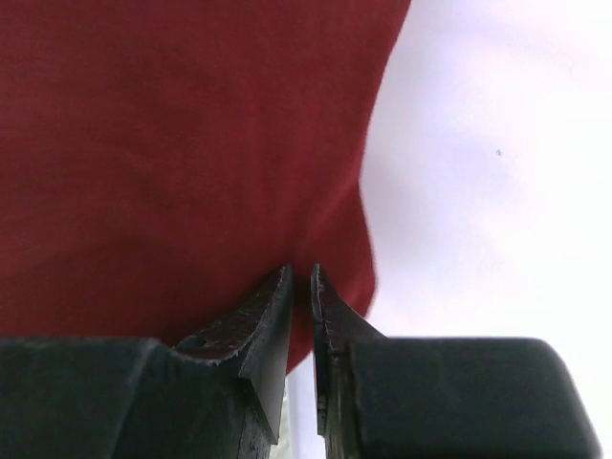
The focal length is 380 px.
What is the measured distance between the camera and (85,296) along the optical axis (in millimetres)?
114

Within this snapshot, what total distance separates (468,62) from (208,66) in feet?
0.344

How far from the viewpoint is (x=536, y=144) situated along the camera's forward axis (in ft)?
0.483

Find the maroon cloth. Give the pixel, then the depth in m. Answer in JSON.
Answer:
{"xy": [172, 143], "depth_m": 0.121}

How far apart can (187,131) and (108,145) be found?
2.4 cm

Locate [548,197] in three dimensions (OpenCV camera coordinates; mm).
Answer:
(95, -12, 150)

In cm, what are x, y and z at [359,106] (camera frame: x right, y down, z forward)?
(1.7, -4.6, 14.3)

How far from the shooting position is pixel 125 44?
0.113 metres

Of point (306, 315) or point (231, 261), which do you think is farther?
point (306, 315)

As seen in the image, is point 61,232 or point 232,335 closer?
point 232,335

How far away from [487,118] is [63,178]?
157 mm

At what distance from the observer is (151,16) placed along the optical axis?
11.5 centimetres

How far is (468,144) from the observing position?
0.545ft

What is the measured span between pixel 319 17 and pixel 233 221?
0.252 ft

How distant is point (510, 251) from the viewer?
168 millimetres

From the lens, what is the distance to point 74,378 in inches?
1.25

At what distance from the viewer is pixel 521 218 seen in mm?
160

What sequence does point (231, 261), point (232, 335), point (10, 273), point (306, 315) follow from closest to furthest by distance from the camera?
1. point (232, 335)
2. point (10, 273)
3. point (231, 261)
4. point (306, 315)
